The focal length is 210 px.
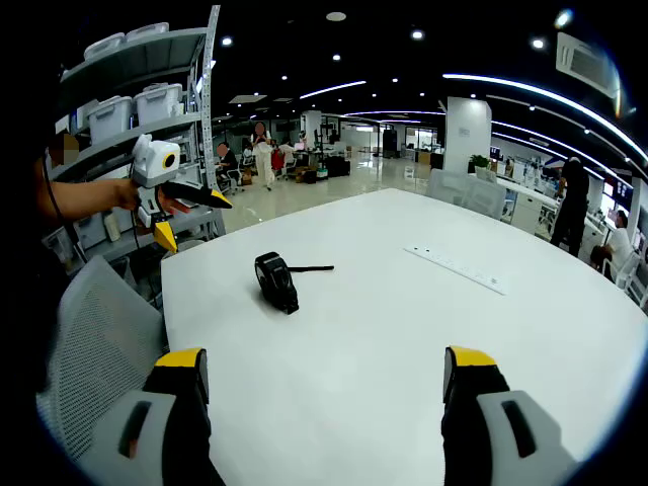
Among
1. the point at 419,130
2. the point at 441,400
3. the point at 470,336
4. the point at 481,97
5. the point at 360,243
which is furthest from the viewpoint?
the point at 419,130

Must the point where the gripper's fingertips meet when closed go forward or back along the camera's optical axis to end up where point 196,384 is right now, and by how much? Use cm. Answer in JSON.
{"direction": "back", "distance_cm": 5.8}

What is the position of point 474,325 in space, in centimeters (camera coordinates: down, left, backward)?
(13.9, -26.6, -30.4)

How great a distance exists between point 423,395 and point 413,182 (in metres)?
4.405

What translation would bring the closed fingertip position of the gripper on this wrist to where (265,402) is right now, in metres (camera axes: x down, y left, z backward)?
(0.134, 0.083, -0.088)

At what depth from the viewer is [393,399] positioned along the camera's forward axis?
21.4 cm

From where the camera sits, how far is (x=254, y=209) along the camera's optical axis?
328.4 cm

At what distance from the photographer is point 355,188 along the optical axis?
401.7 cm

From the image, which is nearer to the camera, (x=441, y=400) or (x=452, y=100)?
(x=441, y=400)

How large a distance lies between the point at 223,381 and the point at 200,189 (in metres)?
0.303

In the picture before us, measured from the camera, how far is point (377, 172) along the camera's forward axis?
4642 mm

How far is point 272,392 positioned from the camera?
0.747 ft

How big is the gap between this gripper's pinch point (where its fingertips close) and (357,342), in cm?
19.9

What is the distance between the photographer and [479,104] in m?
3.181

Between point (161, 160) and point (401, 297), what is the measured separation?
1.589 feet

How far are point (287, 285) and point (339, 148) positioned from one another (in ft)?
18.791

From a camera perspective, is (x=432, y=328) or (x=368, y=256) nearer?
(x=432, y=328)

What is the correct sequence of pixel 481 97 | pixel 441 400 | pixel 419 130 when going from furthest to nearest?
1. pixel 419 130
2. pixel 481 97
3. pixel 441 400

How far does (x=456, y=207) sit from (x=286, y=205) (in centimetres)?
280.5

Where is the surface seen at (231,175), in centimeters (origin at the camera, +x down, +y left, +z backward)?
(-162.0, 212.3, -417.8)

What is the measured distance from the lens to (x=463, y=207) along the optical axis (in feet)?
3.113

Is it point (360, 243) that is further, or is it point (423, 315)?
point (360, 243)

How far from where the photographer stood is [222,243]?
604 millimetres

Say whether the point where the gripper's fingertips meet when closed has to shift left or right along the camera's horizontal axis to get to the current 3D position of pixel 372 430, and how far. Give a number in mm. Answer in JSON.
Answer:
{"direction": "right", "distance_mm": 48}

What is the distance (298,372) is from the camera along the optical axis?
0.847ft

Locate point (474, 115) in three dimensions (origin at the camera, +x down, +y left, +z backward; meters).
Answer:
(-3.111, -3.421, -3.370)

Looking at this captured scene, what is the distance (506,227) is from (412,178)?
12.701 ft
